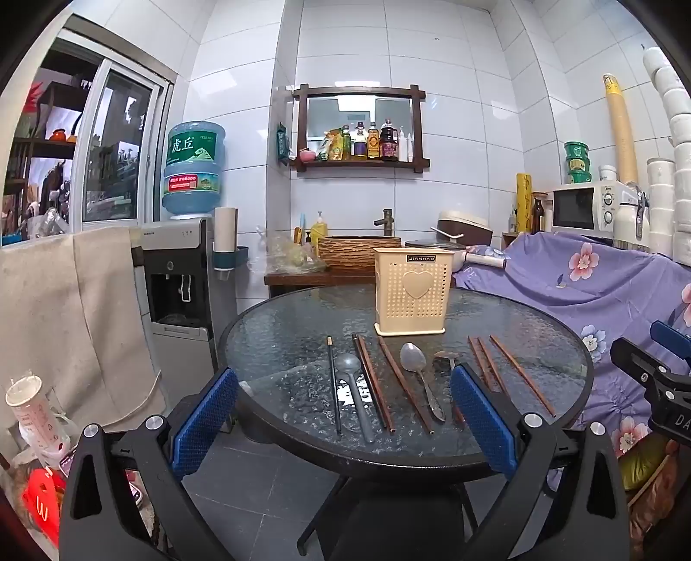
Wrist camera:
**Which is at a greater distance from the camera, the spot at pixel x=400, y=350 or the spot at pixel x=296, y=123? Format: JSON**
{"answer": "spot at pixel x=296, y=123"}

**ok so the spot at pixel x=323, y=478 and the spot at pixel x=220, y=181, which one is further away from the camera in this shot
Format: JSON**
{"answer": "spot at pixel x=220, y=181"}

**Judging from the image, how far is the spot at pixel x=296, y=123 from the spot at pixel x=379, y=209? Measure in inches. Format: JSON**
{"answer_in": 28.7}

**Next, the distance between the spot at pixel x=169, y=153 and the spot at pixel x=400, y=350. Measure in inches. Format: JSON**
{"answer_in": 42.8}

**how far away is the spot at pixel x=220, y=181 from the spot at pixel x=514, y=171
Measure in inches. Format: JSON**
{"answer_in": 67.0}

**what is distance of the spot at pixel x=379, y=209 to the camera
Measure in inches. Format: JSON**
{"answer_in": 56.8}

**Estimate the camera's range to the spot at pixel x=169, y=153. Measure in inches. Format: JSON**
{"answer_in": 30.9}

